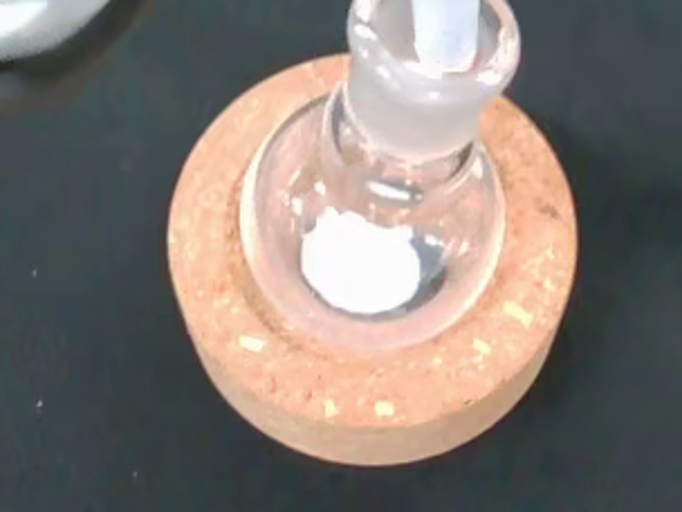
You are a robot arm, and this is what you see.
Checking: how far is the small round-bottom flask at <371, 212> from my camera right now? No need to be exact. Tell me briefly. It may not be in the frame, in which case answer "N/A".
About 247 millimetres.
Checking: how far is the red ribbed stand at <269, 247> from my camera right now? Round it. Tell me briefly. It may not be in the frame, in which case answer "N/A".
N/A
